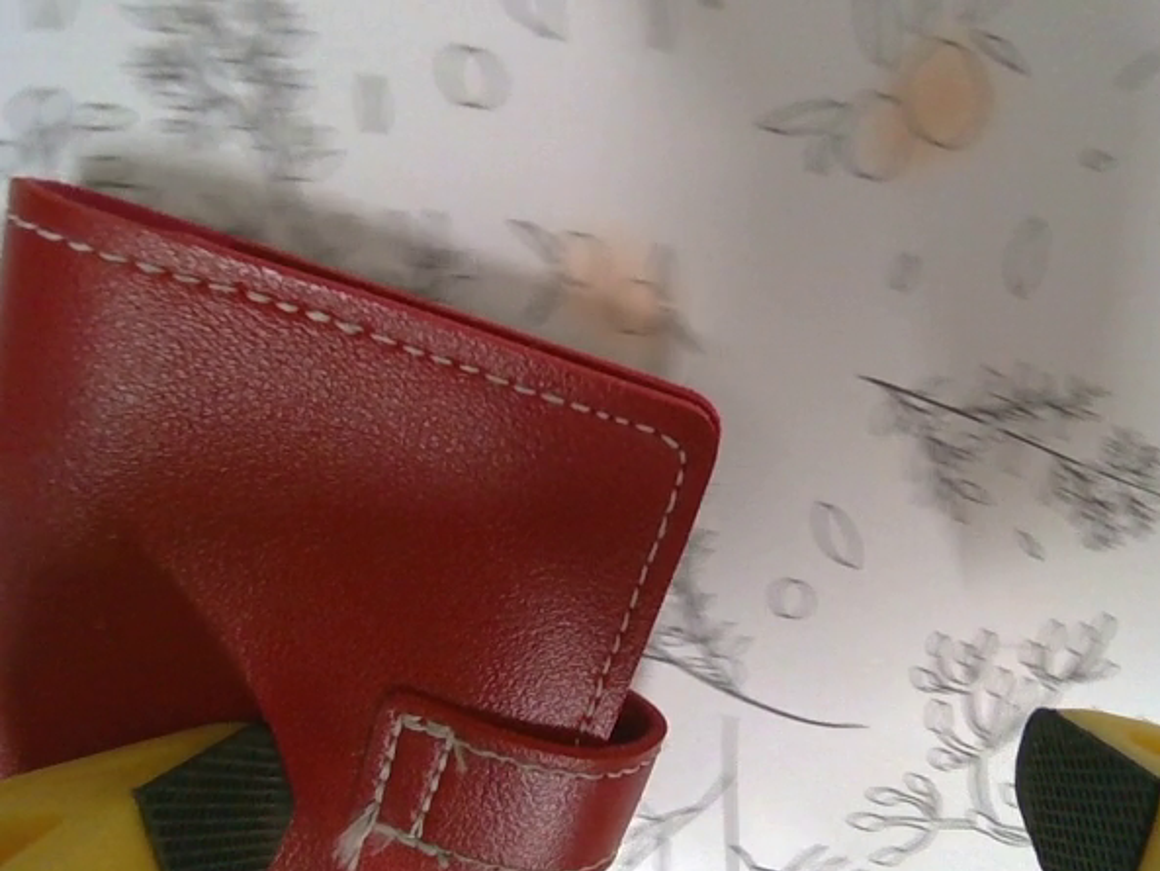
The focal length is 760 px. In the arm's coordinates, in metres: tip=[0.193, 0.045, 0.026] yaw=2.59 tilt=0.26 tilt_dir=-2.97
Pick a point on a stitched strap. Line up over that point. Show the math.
Stitched strap: pixel (525, 799)
Going straight down, the gripper lands at: (646, 746)
Gap right in the picture: about -0.015 m
Gap up in the picture: about -0.004 m
Picture right, in the arm's axes = (cos(yaw), sin(yaw)) = (cos(2.59), sin(2.59)) = (-0.852, 0.524)
Picture up, in the arm's axes = (-sin(yaw), cos(yaw)) = (-0.524, -0.852)
Move = gap right * picture right + gap up * picture up = -0.015 * (-0.852, 0.524) + (-0.004) * (-0.524, -0.852) = (0.015, -0.004) m
Target = tip + move = (0.193, 0.045) + (0.015, -0.004) = (0.208, 0.041) m
Distance to move = sqrt(0.015^2 + (-0.004)^2) = 0.016 m
Already lined up (within 0.02 m)? 0.016 < 0.02, so yes
